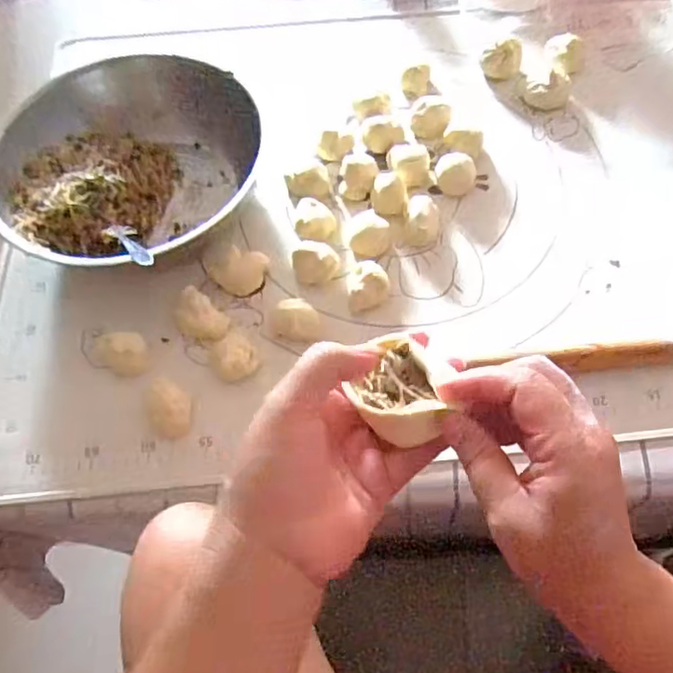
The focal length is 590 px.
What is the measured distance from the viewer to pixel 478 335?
550 millimetres

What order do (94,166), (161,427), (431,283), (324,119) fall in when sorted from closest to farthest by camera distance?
(161,427)
(431,283)
(94,166)
(324,119)

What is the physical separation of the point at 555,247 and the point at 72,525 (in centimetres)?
51.0

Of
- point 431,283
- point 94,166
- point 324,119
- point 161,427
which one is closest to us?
point 161,427

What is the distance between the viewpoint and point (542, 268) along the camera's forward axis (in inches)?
22.41

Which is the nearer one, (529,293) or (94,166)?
(529,293)

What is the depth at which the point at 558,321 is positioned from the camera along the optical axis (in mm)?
547

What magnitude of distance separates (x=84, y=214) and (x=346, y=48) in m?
0.374

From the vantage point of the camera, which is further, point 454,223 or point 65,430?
point 454,223

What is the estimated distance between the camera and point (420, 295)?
0.573 metres

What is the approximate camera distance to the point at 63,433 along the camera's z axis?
547 millimetres

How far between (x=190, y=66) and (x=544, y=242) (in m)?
0.412

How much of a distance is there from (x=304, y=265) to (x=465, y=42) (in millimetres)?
377

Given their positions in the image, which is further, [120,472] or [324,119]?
[324,119]

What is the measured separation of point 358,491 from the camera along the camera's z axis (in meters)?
0.284

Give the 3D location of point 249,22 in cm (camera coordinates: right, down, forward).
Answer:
(-10.6, -40.5, 81.4)

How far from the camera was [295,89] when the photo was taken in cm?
72.2

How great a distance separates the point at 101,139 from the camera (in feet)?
2.163

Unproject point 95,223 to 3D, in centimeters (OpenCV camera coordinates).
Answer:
(-23.4, -11.0, 63.0)

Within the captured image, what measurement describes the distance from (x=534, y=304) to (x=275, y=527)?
395 mm

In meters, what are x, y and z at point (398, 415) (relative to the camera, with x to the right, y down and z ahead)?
(0.031, 0.038, 0.278)

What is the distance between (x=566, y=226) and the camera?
58.3 cm

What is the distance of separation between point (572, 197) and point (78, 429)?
53.0 cm
